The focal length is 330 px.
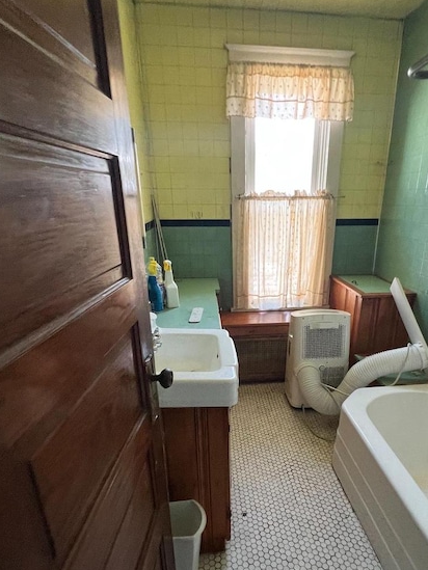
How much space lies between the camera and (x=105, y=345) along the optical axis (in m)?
0.62

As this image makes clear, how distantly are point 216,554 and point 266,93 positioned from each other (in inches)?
106

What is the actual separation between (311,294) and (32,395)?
2496mm

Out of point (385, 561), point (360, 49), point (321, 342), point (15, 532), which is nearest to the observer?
point (15, 532)

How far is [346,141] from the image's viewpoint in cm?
253

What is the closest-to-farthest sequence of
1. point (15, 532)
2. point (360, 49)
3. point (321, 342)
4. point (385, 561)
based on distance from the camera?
point (15, 532), point (385, 561), point (321, 342), point (360, 49)

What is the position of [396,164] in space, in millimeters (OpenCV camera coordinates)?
(1330, -843, 2426)

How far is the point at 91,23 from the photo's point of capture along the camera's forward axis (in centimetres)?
70

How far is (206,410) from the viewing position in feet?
3.74

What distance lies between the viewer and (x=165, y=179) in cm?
257

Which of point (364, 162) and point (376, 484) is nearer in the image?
point (376, 484)

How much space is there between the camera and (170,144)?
2.54m

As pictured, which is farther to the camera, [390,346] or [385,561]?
[390,346]

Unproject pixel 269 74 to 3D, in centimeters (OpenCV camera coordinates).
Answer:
(40, -135, 243)

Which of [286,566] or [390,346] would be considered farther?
[390,346]

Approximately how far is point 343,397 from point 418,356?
50 cm

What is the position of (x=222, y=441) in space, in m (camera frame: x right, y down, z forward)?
(0.04, 0.58, 1.15)

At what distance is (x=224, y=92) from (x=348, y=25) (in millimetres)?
926

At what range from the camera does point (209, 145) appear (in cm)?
254

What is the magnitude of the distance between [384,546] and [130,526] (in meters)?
1.10

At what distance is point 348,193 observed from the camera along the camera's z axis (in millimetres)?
2596

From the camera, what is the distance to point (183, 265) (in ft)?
8.82

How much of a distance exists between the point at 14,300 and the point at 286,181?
2445 millimetres
